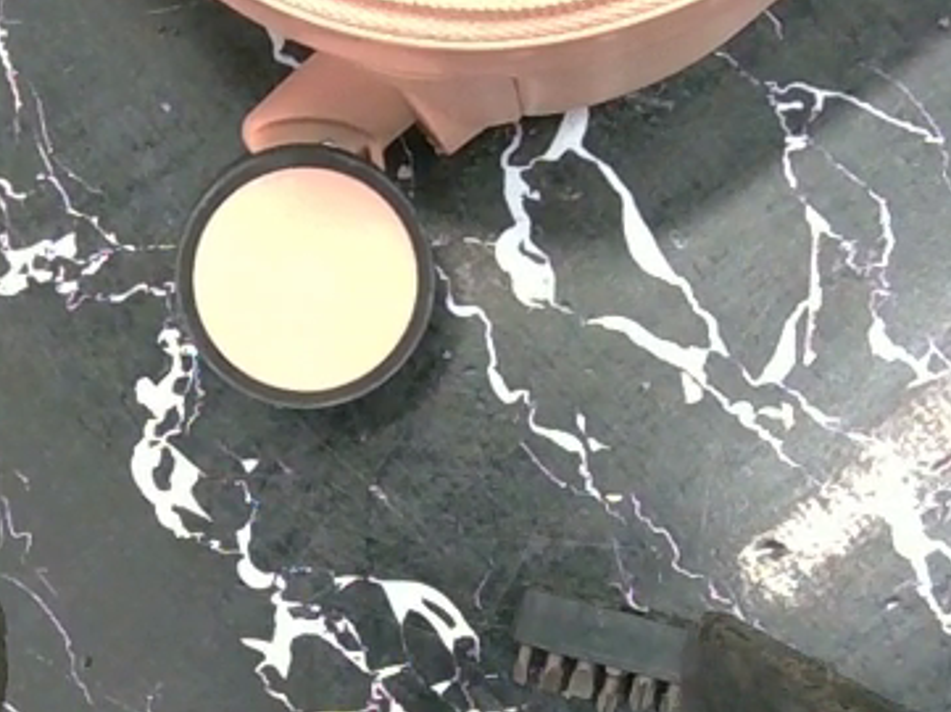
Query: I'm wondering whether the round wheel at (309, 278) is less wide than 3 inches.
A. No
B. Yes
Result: B.
